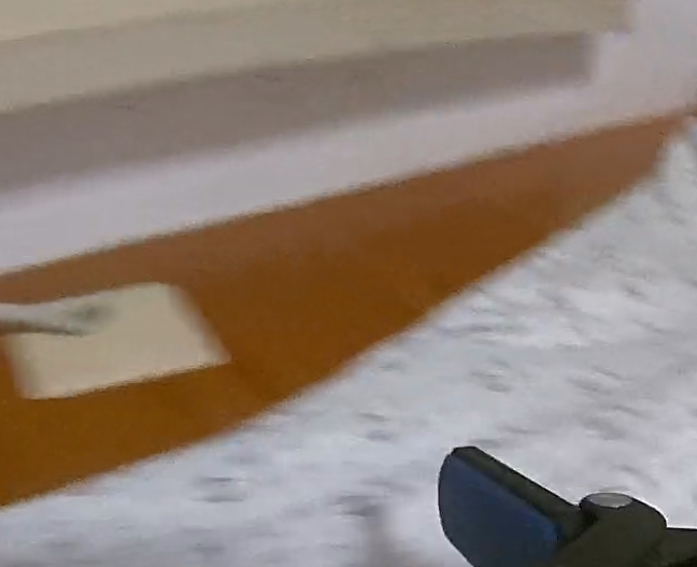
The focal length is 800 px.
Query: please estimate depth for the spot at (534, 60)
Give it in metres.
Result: about 0.484 m
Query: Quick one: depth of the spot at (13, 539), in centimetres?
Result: about 18.5 cm
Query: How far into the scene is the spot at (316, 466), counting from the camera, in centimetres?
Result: about 22.7 cm
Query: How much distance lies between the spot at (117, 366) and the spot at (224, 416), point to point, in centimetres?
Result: about 4.5 cm
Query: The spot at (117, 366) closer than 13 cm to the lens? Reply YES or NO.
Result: NO
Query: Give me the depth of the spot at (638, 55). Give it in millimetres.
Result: about 569 mm
